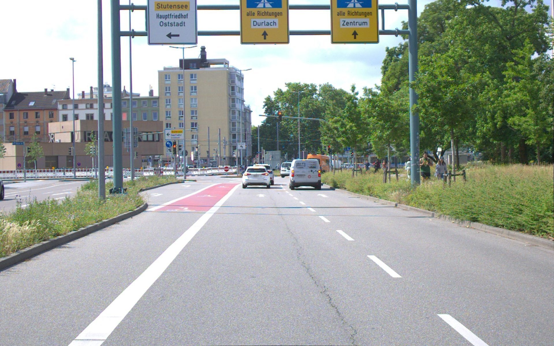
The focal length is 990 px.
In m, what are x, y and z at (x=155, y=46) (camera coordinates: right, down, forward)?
(-4.24, -4.32, 34.95)

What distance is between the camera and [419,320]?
30.6 feet

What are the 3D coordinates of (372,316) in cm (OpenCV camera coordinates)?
(94, 142, 960)

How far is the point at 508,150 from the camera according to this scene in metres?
77.2

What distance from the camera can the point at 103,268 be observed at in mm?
13326

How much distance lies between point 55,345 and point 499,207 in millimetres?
13518

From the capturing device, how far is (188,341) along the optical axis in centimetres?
808

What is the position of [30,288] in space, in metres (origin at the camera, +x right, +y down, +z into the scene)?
(-2.79, 1.35, 11.27)

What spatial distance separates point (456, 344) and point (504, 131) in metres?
57.0

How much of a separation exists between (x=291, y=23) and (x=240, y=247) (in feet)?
64.0

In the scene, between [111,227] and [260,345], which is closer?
[260,345]

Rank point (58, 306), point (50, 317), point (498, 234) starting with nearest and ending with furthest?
point (50, 317)
point (58, 306)
point (498, 234)

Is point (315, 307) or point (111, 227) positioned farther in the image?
point (111, 227)

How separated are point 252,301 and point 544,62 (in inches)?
1963

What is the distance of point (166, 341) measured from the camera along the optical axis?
8.12m

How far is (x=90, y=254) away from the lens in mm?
15144

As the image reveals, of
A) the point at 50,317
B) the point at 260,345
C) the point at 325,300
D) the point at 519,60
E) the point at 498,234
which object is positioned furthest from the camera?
the point at 519,60

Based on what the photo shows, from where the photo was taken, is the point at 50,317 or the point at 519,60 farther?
the point at 519,60

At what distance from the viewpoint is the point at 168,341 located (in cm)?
816

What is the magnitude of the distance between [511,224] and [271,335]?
1176 cm

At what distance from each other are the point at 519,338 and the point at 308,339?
5.95ft

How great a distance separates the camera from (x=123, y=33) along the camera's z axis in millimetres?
34889

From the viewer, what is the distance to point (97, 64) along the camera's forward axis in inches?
1372
